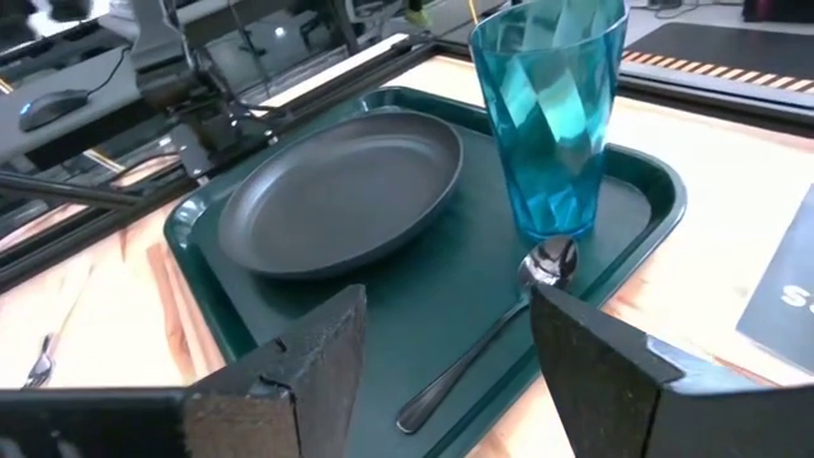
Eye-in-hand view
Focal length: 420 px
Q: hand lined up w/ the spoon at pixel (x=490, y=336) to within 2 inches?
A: nope
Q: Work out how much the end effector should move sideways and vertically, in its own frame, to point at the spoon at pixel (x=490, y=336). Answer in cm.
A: right 4.2 and down 11.2
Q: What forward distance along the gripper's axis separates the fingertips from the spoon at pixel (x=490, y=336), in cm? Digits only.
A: 14.4
